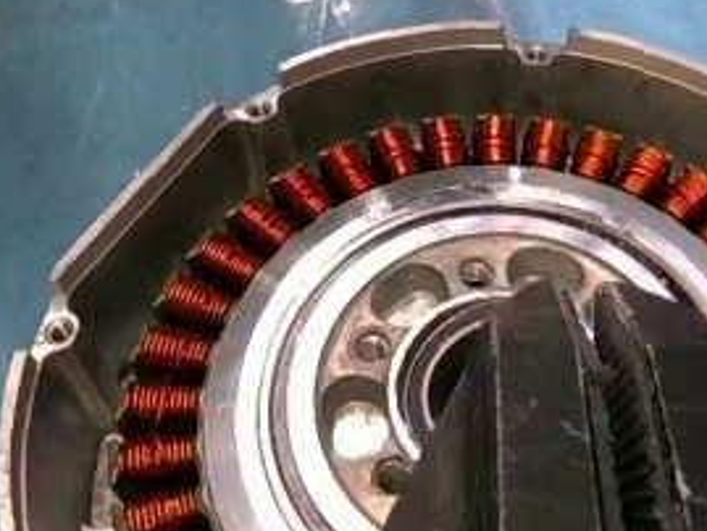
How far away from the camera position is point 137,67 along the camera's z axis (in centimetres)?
16.3

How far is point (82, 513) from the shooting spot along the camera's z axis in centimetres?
10.8

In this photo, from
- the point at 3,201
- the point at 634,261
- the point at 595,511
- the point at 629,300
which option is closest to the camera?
the point at 595,511

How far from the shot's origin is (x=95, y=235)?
11.0cm

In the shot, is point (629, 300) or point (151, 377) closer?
point (629, 300)

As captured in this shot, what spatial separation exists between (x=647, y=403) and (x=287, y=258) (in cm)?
5.3

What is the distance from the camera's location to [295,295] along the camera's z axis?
0.113 meters

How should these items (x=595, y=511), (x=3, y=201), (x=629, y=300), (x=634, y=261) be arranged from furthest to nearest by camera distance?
1. (x=3, y=201)
2. (x=634, y=261)
3. (x=629, y=300)
4. (x=595, y=511)

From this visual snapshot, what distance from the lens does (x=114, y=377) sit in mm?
115

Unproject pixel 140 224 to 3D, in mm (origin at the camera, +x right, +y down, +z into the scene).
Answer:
(-23, -4, 114)

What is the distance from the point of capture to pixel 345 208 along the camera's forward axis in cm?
11.9

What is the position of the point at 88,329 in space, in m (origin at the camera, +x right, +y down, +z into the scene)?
(-0.027, 0.007, 0.112)

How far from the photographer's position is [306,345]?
10.9cm

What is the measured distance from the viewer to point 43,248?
146 mm

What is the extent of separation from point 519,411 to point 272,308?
0.151 ft

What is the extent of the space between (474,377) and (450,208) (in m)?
0.040

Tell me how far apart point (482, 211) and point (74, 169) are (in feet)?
0.215

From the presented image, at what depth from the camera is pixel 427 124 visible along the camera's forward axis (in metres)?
0.125

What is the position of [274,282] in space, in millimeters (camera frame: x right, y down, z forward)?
(-8, 2, 114)

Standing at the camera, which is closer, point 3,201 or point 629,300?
point 629,300

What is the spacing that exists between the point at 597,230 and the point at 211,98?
70 mm

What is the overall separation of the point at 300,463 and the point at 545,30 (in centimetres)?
9.1
